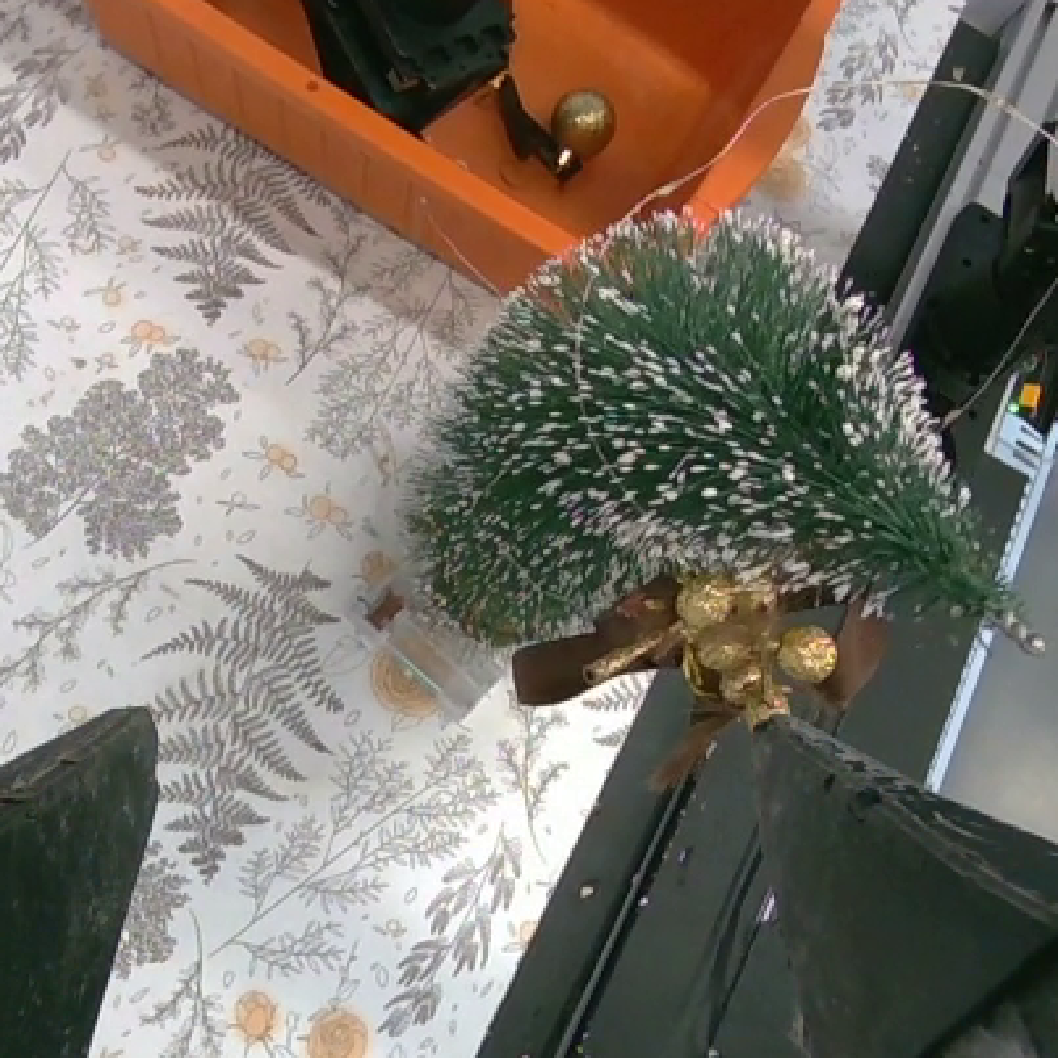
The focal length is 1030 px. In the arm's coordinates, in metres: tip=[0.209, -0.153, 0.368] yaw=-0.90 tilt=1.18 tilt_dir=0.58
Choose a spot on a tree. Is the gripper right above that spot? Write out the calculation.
Tree: pixel (676, 405)
Where the gripper would land: (303, 865)
Offset right in the image ~ 0.051 m
Offset up in the image ~ 0.073 m
Image right, in the arm's axes = (cos(yaw), sin(yaw)) = (cos(-0.90), sin(-0.90)) = (0.622, -0.783)
Image up, in the arm's axes = (-sin(yaw), cos(yaw)) = (0.783, 0.622)
Move = offset right * image right + offset up * image up = 0.051 * (0.622, -0.783) + 0.073 * (0.783, 0.622) = (0.089, 0.005) m
New position = tip + move = (0.209, -0.153) + (0.089, 0.005) = (0.298, -0.148) m
Length of the move = sqrt(0.089**2 + 0.005**2) = 0.089 m
Lined up (within 0.02 m)? 0.089 >= 0.02, so no
